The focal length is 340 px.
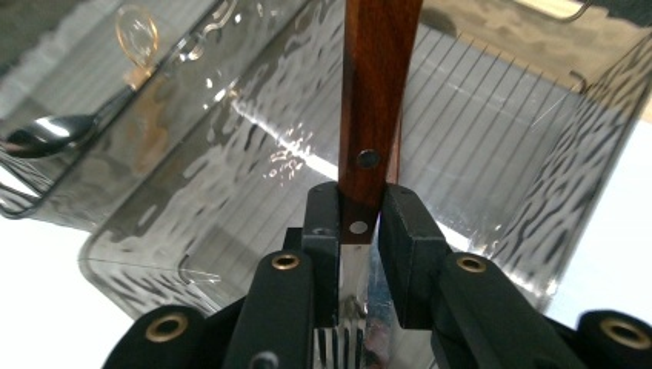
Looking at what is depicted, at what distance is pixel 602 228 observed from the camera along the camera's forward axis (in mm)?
187

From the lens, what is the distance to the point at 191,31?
0.527 feet

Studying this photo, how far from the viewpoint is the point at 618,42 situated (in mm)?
193

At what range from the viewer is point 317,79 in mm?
226

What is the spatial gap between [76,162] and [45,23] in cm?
20.9

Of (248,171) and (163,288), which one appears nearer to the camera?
(163,288)

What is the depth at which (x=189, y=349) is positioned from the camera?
5.1cm

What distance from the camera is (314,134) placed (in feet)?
0.72

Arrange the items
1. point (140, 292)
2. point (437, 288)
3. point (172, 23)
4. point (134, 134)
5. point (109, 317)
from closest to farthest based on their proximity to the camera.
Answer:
point (437, 288) < point (140, 292) < point (134, 134) < point (109, 317) < point (172, 23)

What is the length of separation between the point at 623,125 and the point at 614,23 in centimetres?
9.3

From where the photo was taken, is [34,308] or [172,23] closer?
[34,308]

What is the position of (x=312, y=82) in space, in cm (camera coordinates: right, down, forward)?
(-0.8, -6.8, 22.2)

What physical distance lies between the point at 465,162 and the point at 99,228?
19.5 centimetres

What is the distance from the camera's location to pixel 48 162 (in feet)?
0.72

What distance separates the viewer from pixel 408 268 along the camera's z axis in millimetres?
73

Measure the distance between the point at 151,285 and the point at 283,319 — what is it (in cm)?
13.1

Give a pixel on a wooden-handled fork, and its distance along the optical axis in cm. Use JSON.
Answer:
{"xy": [377, 100], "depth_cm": 7.3}

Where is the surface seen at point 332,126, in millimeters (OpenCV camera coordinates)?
(5, -38, 221)
